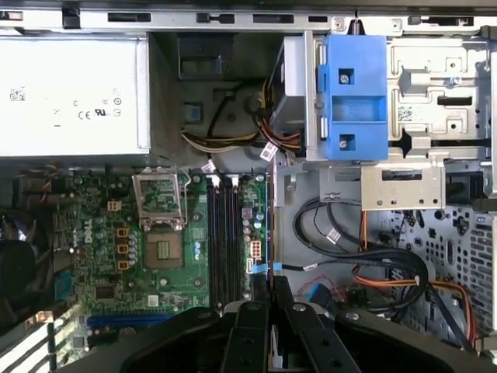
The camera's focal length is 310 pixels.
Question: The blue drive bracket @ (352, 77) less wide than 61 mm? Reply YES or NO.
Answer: YES

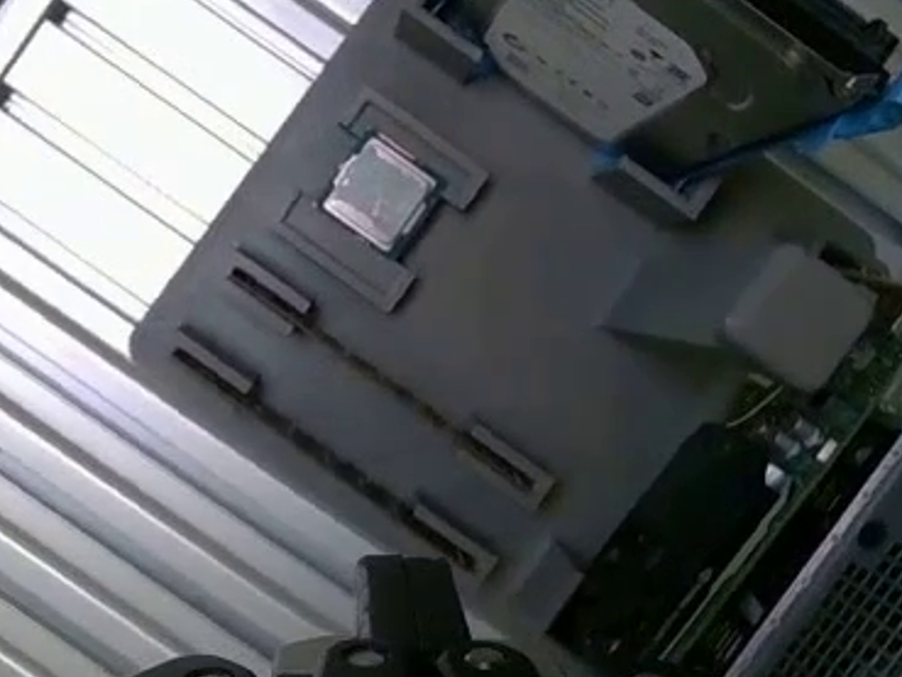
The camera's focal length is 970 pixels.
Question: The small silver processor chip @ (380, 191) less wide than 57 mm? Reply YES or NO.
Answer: YES

